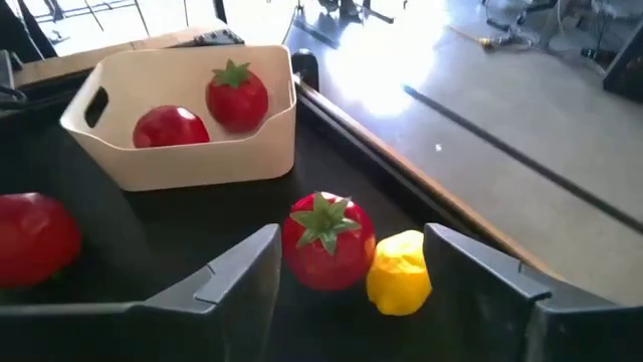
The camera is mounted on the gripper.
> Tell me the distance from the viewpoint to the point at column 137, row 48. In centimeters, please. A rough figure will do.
54 cm.
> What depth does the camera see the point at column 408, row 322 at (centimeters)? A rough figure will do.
24 cm.
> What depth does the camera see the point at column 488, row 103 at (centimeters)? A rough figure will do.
198 cm.
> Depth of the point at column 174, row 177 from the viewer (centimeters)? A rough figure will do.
31 cm.
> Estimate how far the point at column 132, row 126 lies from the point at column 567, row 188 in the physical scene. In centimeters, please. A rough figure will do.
174 cm.
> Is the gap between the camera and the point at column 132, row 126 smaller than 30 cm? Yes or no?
No.
